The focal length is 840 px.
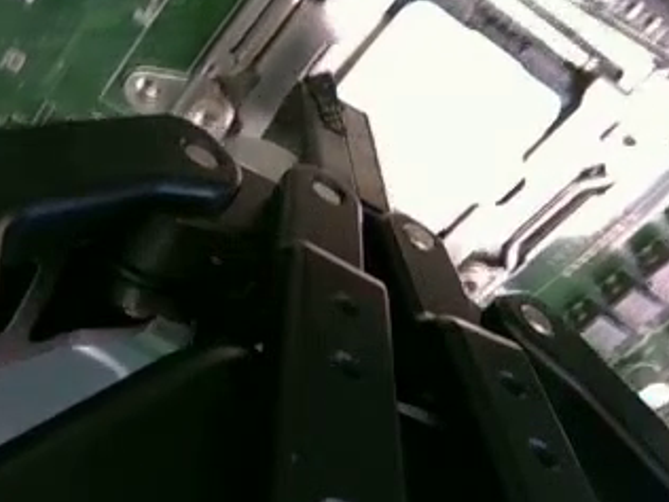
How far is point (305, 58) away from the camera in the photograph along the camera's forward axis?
158mm

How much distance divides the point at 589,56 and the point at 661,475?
0.087 meters

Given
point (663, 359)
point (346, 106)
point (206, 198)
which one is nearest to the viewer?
point (206, 198)

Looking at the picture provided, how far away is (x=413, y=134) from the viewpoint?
0.167m

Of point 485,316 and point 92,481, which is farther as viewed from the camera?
point 485,316

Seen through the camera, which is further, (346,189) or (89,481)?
(346,189)

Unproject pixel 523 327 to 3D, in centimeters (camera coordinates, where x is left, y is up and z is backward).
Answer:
(-2.6, -1.1, -12.2)

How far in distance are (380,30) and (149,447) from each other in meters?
0.102

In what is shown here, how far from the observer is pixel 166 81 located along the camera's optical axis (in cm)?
16.7

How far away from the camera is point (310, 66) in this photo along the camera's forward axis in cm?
15.9

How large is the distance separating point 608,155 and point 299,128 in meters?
0.067

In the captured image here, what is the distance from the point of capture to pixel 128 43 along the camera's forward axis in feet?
0.534

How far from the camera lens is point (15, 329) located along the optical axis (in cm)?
9.6

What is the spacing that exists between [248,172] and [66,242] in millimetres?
37

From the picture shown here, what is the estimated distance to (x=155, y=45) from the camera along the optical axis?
0.163m

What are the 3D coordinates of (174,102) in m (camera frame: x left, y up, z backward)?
(0.033, 0.030, -0.169)

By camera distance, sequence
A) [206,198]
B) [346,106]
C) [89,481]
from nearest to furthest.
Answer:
[89,481] < [206,198] < [346,106]

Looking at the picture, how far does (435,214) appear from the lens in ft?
0.590

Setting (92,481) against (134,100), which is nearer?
(92,481)

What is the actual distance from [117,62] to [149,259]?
2.83 inches

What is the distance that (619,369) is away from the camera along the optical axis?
8.55 inches

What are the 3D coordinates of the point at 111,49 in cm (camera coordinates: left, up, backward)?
(4.5, 4.0, -16.3)
